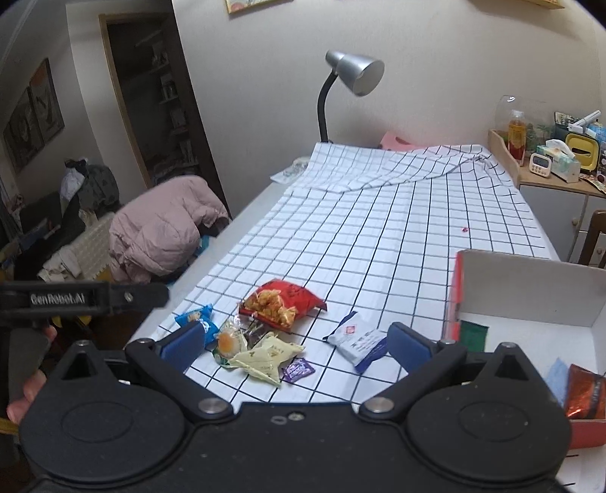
(1) Which is farther from the spot the photo was taken from, point [363, 336] or point [96, 70]?
Solution: Point [96, 70]
(2) Which is farther from the spot the photo was taken from, point [163, 98] or point [292, 139]?
Solution: Point [163, 98]
(3) Which is farther from the spot the photo was taken from, point [145, 116] or point [391, 201]?
Solution: Point [145, 116]
(4) So how far away from us is point [131, 93] in this picture? [metres]
Solution: ~2.35 meters
(5) What is the true 3D distance from point [145, 116] to point [96, 70]? [metres]
Solution: ~1.42 meters
(6) How far is point [292, 139] to point [163, 98]? [metres]
Solution: ~2.51 meters
(7) What's the 3D distance point [363, 336] to point [131, 93]? [metres]
Solution: ~3.39 meters
